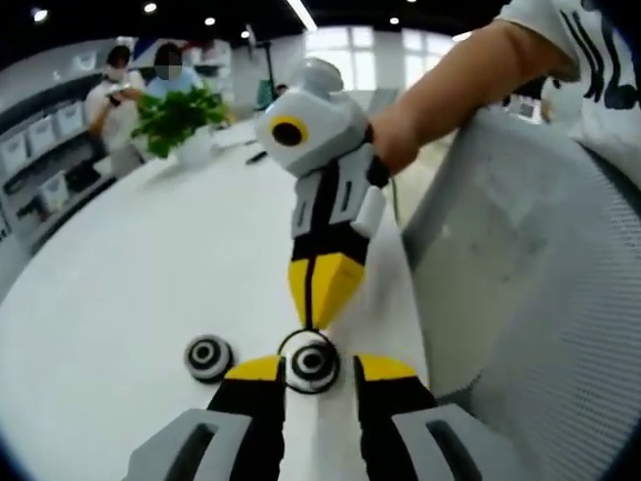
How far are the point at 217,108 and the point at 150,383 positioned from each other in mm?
770

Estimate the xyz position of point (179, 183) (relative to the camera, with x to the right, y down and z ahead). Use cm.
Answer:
(-40.1, -16.4, 57.4)

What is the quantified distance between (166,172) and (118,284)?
64.1 centimetres

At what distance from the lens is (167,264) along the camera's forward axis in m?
0.282

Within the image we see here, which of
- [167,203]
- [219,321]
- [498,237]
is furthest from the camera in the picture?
[167,203]

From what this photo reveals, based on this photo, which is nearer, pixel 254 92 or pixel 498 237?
pixel 498 237

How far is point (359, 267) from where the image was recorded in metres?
0.148

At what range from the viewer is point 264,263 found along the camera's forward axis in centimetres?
27.2

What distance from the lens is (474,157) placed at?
205mm

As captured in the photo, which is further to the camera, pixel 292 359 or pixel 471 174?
pixel 471 174

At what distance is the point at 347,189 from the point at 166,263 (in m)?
0.277

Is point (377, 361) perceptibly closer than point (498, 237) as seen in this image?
Yes

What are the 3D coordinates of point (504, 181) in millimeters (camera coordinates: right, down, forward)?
(171, -56, 165)

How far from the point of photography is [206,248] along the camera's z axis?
305 millimetres

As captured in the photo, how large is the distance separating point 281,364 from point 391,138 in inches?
7.72

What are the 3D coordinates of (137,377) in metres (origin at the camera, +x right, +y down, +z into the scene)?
(-0.175, 0.130, 0.146)

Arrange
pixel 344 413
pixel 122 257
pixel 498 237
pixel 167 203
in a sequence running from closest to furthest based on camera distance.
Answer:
pixel 344 413, pixel 498 237, pixel 122 257, pixel 167 203

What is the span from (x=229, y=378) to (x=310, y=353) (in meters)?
0.089

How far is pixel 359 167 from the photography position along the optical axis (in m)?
0.157

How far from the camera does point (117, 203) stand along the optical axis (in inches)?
21.84

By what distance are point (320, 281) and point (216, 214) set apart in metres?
0.312

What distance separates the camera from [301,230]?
0.178 metres

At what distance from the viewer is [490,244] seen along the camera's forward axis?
0.588ft
